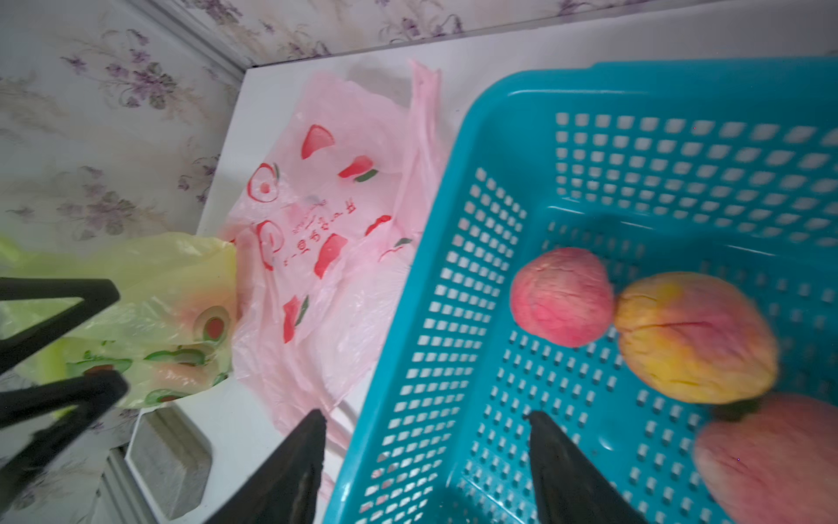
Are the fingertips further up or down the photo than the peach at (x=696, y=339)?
down
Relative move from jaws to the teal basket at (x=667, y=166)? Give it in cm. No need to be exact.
right: 14 centimetres, then up: 6 centimetres, then forward: 11 centimetres
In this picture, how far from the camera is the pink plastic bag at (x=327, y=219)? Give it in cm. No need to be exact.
37 centimetres
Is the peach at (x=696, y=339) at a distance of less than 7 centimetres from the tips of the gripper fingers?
no
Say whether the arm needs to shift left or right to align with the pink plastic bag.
left
